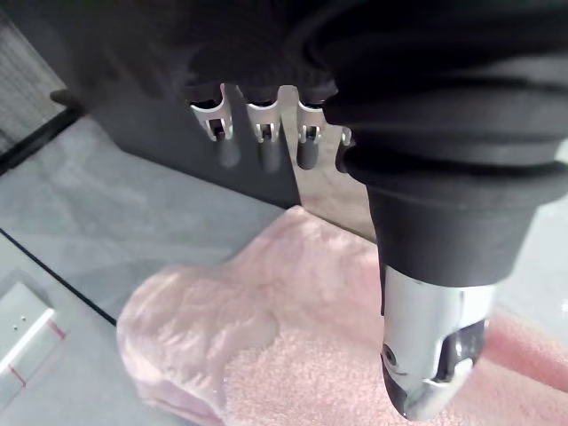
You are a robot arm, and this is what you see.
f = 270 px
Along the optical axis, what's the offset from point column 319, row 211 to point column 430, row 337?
around -0.324m
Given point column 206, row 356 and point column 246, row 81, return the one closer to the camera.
point column 246, row 81
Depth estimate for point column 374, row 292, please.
around 0.318m
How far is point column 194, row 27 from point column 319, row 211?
around 0.340m
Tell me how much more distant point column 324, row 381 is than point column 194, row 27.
around 0.133m
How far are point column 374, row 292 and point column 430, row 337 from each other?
around 0.253m
